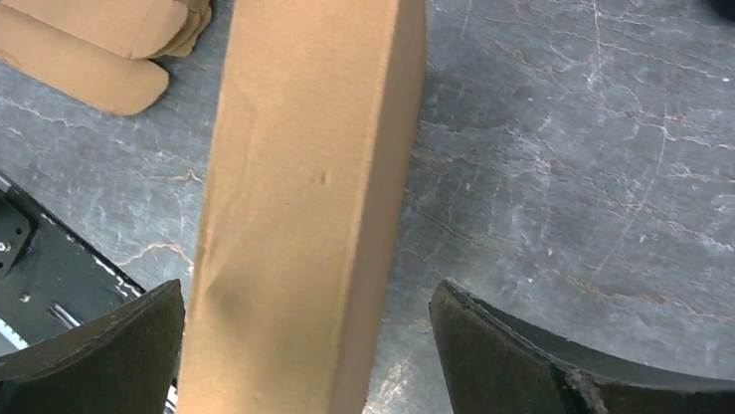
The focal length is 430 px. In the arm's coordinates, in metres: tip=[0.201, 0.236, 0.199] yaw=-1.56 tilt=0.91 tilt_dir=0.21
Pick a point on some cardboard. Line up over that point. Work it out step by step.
Cardboard: pixel (115, 84)
Spot straight below the gripper: (310, 286)
Error right in the image ≈ -0.223 m
Error up in the image ≈ 0.154 m
Image right, in the arm's axes = (cos(yaw), sin(yaw)) = (cos(-1.56), sin(-1.56)) = (0.011, -1.000)
Image up, in the arm's axes = (-sin(yaw), cos(yaw)) = (1.000, 0.011)
Move = error right × image right + error up × image up = -0.223 × (0.011, -1.000) + 0.154 × (1.000, 0.011) = (0.152, 0.225) m
New position = tip + move = (0.201, 0.236) + (0.152, 0.225) = (0.353, 0.461) m
Distance to move = √(0.152² + 0.225²) = 0.272 m
Lined up before moving (within 0.02 m)? 0.272 ≥ 0.02, so no
